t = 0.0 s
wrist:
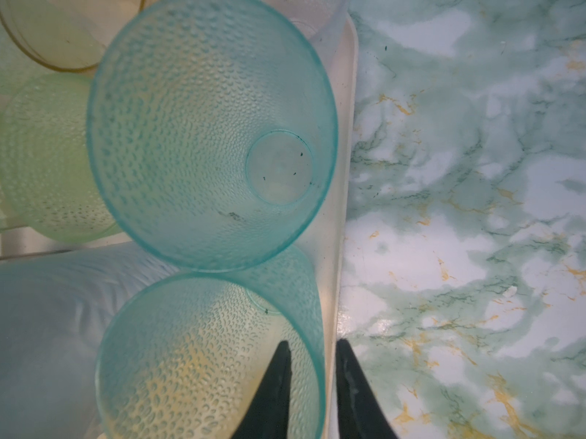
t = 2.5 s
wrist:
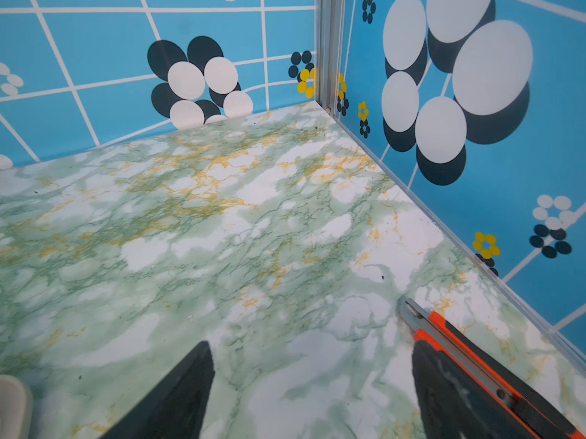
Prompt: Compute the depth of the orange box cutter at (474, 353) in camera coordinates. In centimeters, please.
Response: 18.0 cm.

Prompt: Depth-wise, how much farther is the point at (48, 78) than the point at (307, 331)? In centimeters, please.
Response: 15.0 cm.

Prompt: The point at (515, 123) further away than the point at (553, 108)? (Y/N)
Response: Y.

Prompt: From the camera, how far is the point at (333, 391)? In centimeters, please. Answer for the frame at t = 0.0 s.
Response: 20.0 cm.

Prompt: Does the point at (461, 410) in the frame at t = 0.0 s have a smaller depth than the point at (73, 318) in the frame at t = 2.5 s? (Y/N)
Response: Y.

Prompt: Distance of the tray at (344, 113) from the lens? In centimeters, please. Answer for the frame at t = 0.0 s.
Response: 17.5 cm.

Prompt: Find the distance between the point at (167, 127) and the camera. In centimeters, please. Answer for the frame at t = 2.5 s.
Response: 45.5 cm.

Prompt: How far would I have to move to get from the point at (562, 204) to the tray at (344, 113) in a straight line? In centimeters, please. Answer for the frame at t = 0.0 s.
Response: 17.3 cm.

